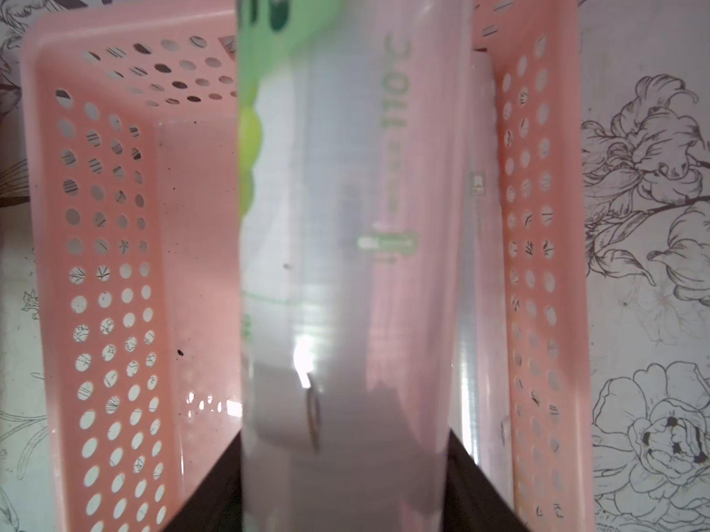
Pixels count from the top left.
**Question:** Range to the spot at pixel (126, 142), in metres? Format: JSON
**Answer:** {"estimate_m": 0.188}

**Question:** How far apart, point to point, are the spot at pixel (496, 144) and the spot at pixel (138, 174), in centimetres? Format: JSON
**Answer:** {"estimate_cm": 23.0}

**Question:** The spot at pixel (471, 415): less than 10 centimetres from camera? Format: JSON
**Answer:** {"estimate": false}

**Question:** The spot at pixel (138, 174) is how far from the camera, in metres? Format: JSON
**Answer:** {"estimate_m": 0.197}

